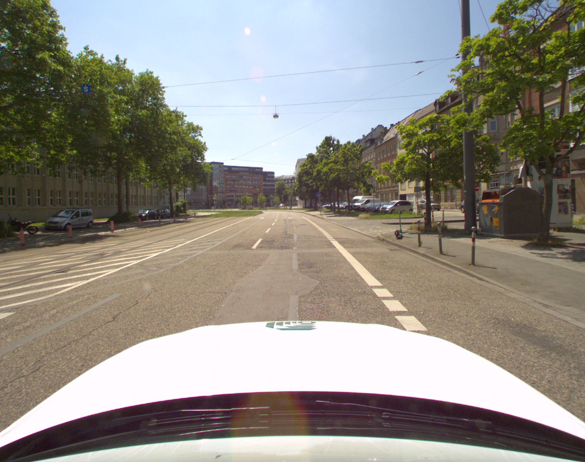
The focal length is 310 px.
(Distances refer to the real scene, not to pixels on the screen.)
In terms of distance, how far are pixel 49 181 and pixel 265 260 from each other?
40499 millimetres

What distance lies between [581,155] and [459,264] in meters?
25.8

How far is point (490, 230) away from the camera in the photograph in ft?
37.6

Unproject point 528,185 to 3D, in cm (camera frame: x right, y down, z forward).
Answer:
(820, -158, 1080)

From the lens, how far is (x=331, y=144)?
4411 cm

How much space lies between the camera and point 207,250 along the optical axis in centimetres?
1033

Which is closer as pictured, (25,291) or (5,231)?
(25,291)

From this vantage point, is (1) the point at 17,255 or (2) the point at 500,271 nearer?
(2) the point at 500,271

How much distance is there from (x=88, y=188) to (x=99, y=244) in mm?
37945

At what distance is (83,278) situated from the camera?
6505 millimetres

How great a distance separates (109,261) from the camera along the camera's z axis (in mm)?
8597

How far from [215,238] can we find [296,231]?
483 cm

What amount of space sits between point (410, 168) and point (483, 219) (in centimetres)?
364

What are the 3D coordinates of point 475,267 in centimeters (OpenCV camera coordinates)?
(403, 78, 701)

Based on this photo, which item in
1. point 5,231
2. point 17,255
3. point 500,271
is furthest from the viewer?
point 5,231

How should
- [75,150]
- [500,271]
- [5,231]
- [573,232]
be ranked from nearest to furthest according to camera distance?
[500,271], [573,232], [5,231], [75,150]

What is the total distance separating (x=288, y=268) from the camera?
747 cm

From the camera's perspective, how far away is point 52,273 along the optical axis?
23.4 feet

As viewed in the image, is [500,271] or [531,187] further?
[531,187]

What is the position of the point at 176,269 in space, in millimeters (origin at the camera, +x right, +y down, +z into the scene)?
(-2815, 892, 7453)

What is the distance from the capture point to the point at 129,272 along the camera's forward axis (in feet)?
23.4

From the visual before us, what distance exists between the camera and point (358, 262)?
26.1ft

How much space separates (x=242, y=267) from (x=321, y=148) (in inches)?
1435
